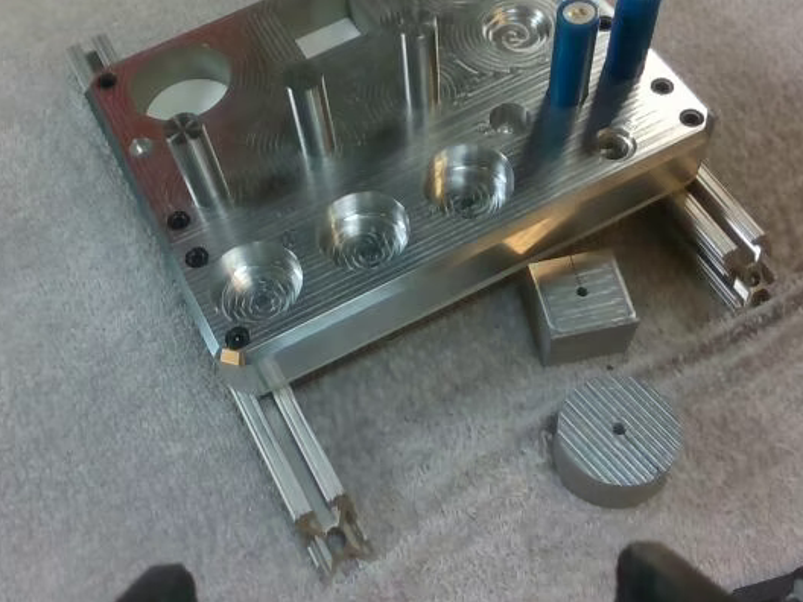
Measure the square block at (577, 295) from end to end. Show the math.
Real size: about 4.8 cm
Opposite edges: (567, 255), (593, 357)
Apparent size = sqrt((593 - 567)^2 + (357 - 255)^2) = 105 px
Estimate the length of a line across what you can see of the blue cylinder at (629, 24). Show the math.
Real size: about 1.7 cm
Opposite edges: (613, 21), (652, 30)
Apparent size = sqrt((652 - 613)^2 + (30 - 21)^2) = 40 px
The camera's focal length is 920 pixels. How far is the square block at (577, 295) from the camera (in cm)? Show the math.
Distance = focal length * real size / apparent size = 920 * 4.8 / 105 = 42.1 cm
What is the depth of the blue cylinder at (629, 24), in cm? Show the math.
Distance = focal length * real size / apparent size = 920 * 1.7 / 40 = 39.1 cm
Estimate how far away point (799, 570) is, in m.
0.37
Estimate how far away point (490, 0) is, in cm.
45.9
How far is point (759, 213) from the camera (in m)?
0.46
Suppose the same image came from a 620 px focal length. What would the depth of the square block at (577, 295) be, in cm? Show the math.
Distance = focal length * real size / apparent size = 620 * 4.8 / 105 = 28.3 cm
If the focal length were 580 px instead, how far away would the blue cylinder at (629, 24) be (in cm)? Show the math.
Distance = focal length * real size / apparent size = 580 * 1.7 / 40 = 24.6 cm
